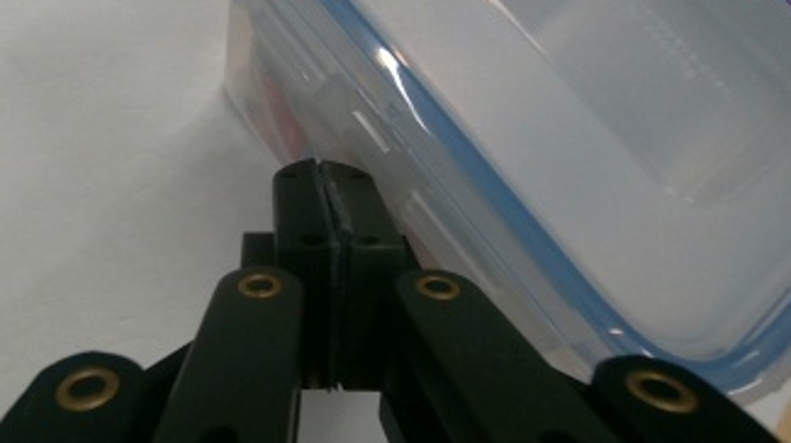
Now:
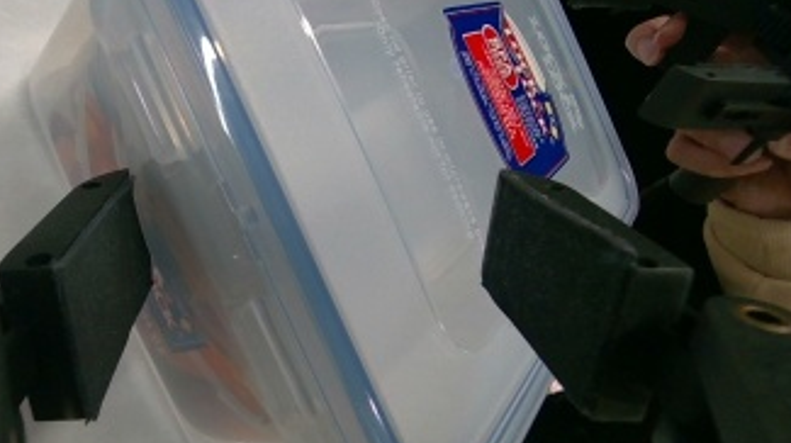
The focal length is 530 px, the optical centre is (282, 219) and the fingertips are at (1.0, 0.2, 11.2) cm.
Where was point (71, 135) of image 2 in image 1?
[261, 110]
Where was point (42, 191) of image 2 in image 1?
[254, 164]
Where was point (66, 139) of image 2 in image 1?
[259, 116]
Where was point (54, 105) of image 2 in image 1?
[245, 93]
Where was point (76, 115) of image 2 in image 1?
[259, 92]
